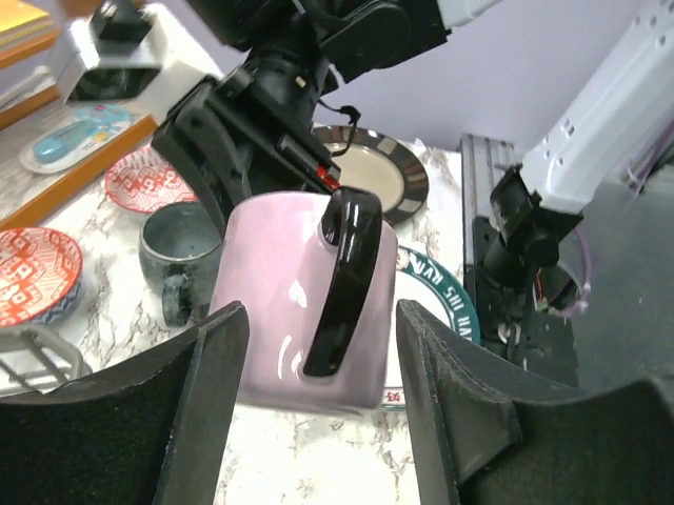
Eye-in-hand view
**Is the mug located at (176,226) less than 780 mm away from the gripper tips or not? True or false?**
True.

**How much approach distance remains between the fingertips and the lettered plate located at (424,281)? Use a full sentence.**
Projected onto the approach axis, the distance from the fingertips to the lettered plate located at (424,281) comes to 20.7 cm.

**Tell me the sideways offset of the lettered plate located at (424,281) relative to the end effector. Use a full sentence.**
The left-right offset of the lettered plate located at (424,281) with respect to the end effector is 10.7 cm to the right.

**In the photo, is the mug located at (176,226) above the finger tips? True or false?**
True.

